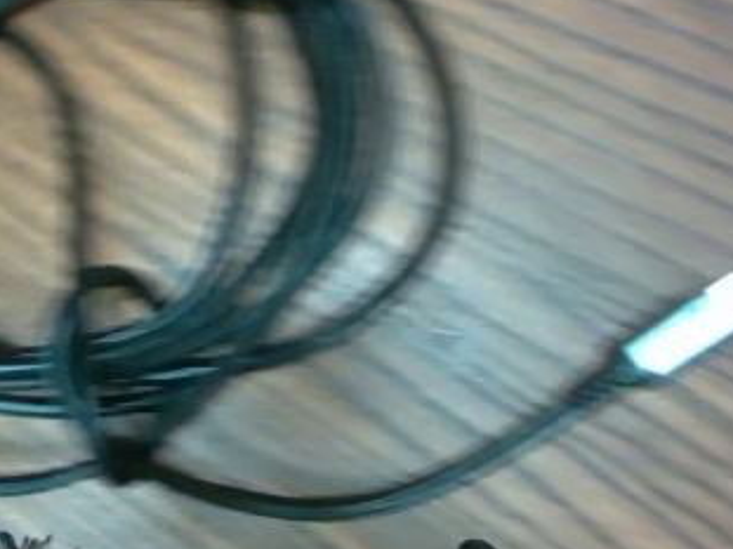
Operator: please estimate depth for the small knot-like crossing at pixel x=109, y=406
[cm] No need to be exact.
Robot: roughly 17 cm
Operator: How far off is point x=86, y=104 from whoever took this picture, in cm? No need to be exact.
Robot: roughly 18 cm
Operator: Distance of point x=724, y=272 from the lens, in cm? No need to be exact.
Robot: roughly 18 cm
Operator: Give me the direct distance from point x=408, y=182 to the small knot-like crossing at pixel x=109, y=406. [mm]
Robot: roughly 85 mm
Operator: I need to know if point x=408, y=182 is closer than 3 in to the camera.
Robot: no
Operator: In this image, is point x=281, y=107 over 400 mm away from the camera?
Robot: no
